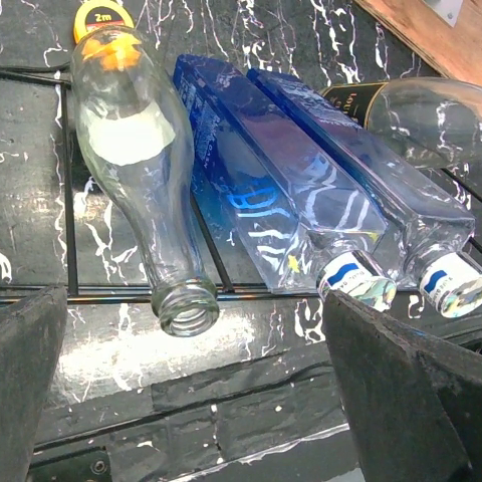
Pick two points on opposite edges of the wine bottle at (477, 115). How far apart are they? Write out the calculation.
Actual span ≈ 5.6 cm
Endpoints: (477, 86), (477, 159)
Span in the image = 159 - 86 = 73 px
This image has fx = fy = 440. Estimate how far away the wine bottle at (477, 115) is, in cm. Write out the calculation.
Distance from the camera = focal length * actual span / span in the image = 440 * 5.6 / 73 = 33.8 cm
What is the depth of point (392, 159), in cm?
31.2
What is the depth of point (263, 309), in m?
0.478
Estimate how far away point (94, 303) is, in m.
0.406
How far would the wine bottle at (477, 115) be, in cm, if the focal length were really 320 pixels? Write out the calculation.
Distance from the camera = focal length * actual span / span in the image = 320 * 5.6 / 73 = 24.5 cm
